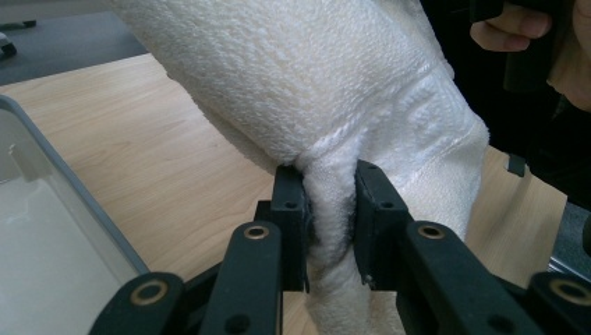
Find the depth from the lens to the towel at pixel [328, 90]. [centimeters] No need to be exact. About 9 cm.
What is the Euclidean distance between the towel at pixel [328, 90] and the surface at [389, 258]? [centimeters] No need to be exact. About 5 cm.
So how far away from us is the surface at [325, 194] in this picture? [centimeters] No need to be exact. About 9 cm.
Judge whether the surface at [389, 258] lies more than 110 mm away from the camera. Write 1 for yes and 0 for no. 0
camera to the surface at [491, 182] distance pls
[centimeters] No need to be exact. About 38 cm.
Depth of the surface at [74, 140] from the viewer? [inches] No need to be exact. About 13 in.
